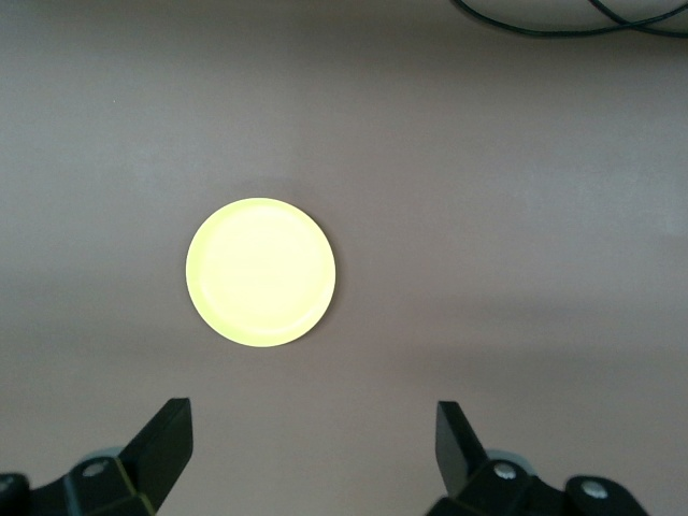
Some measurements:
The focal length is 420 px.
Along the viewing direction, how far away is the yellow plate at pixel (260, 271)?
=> about 52.7 cm
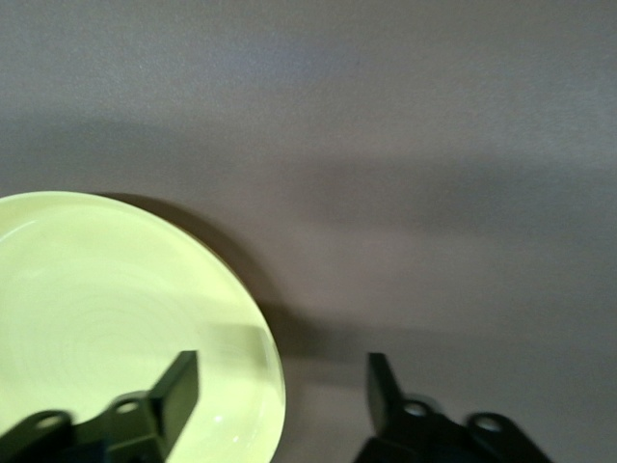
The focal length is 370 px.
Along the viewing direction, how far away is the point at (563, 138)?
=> about 15.2 cm
